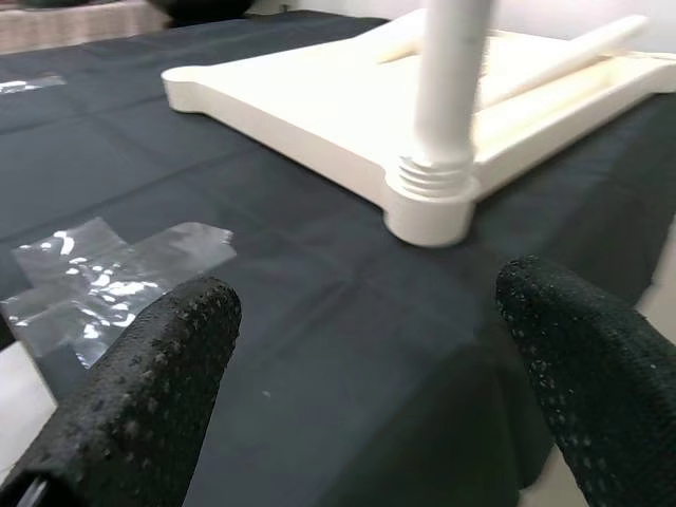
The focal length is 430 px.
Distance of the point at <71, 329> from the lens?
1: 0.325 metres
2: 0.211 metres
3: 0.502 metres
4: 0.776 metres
2: 0.211 metres
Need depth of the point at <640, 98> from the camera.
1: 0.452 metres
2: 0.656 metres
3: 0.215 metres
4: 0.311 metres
1: 0.452 metres
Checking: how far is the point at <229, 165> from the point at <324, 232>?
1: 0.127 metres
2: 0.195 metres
1: 0.127 metres
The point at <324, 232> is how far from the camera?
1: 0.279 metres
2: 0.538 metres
1: 0.279 metres
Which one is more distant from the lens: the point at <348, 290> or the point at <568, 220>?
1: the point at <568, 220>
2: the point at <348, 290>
1: the point at <568, 220>
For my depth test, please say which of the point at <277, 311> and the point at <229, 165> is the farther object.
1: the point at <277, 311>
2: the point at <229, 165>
2: the point at <229, 165>
